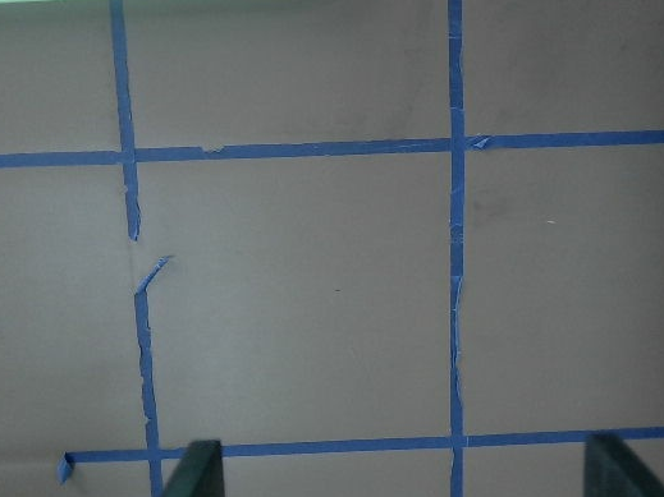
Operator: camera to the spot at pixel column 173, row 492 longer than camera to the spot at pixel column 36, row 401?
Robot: Nope
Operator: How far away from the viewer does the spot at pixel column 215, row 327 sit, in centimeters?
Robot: Approx. 46.1 cm
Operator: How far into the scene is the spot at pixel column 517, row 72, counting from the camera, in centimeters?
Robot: Approx. 42.3 cm
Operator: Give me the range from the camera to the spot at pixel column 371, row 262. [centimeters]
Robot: Approx. 45.1 cm
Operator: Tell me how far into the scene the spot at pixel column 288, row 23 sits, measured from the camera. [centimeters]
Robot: Approx. 41.9 cm
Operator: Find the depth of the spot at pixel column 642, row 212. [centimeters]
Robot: Approx. 44.1 cm
